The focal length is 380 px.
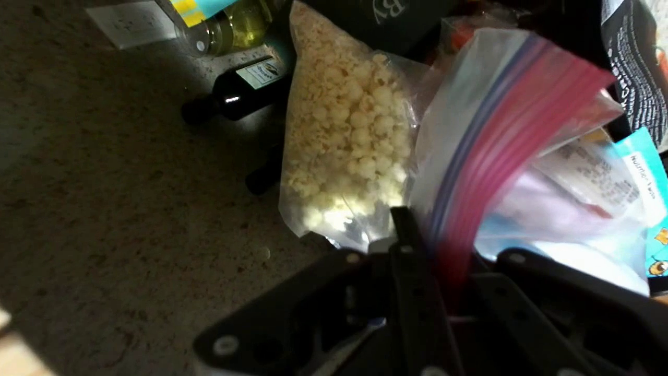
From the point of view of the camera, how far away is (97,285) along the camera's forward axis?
39.1 centimetres

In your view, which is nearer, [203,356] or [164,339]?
[203,356]

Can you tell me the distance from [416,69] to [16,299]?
0.406 m

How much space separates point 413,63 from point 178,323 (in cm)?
35.8

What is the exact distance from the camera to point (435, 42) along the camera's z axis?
1.013ft

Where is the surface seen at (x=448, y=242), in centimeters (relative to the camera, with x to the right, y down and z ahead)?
(3.6, 1.7, 12.4)

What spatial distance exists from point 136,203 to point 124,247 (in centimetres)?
5.6

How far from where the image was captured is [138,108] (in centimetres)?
50.6

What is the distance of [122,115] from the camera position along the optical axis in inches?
19.21

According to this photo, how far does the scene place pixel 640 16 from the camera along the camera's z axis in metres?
0.369

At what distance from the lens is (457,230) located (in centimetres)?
12.3

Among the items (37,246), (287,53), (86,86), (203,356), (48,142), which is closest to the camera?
(203,356)

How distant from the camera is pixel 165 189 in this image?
0.477 metres

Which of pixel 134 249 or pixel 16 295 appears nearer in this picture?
pixel 16 295

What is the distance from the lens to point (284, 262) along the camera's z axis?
1.742ft

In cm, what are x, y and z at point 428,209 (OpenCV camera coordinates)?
(3.2, 0.7, 13.5)

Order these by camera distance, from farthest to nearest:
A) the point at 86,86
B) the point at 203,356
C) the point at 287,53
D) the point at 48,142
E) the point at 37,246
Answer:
1. the point at 86,86
2. the point at 48,142
3. the point at 37,246
4. the point at 287,53
5. the point at 203,356

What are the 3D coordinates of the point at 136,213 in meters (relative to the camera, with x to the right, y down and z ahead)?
(-0.232, 0.029, 0.444)

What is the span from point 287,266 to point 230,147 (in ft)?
0.637

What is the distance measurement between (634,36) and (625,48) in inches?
0.93

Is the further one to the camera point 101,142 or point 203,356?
point 101,142

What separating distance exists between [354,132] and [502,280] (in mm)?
205

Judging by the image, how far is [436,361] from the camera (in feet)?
0.236
